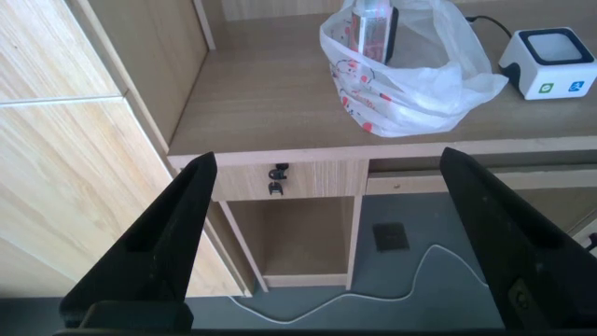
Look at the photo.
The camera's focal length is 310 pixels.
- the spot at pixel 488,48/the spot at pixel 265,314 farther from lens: the spot at pixel 265,314
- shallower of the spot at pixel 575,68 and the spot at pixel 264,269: the spot at pixel 575,68
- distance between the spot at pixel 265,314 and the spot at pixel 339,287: 10 in
